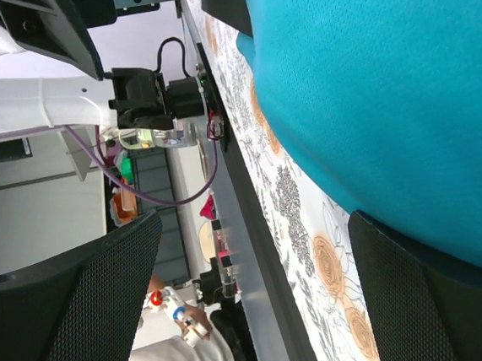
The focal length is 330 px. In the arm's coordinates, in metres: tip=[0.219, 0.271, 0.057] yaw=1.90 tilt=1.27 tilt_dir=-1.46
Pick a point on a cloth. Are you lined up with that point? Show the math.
Cloth: at (391, 72)
Going straight down, the gripper lands at: (348, 196)
Gap right in the image: about 0.031 m
Gap up in the image: about 0.075 m
Image right, in the arm's axes = (cos(yaw), sin(yaw)) = (cos(1.90), sin(1.90)) = (-0.323, 0.946)
Image up, in the arm's axes = (-sin(yaw), cos(yaw)) = (-0.946, -0.323)
Move = gap right * image right + gap up * image up = 0.031 * (-0.323, 0.946) + 0.075 * (-0.946, -0.323) = (-0.081, 0.005) m
Target = tip + move = (0.219, 0.271) + (-0.081, 0.005) = (0.138, 0.276) m
Length of the move = sqrt((-0.081)^2 + 0.005^2) = 0.081 m
Lined up (within 0.02 m)? 0.081 >= 0.02, so no
